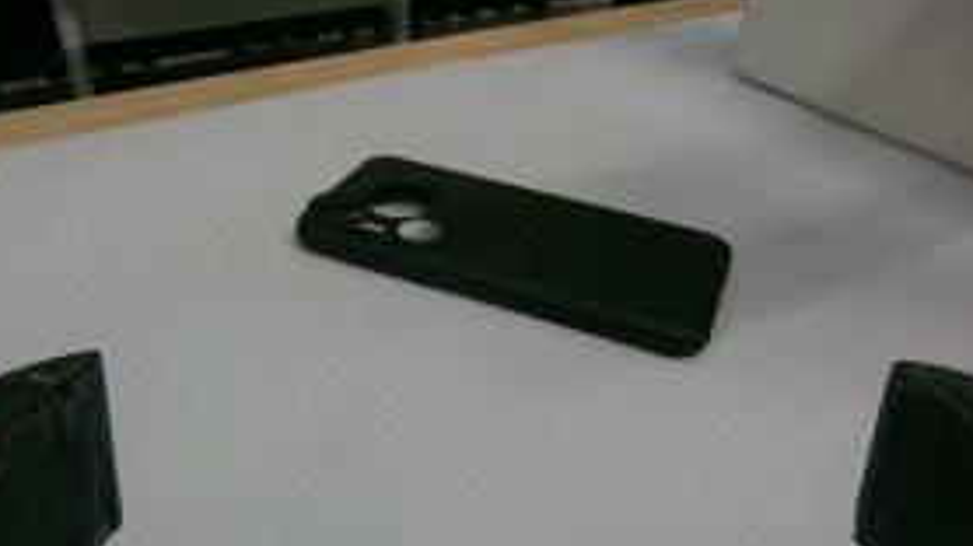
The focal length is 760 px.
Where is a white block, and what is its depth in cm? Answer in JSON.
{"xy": [971, 43], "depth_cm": 35.3}
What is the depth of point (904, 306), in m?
0.29
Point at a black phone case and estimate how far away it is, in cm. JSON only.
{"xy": [593, 267], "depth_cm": 28.7}
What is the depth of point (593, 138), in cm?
39.7
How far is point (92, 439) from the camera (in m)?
0.08
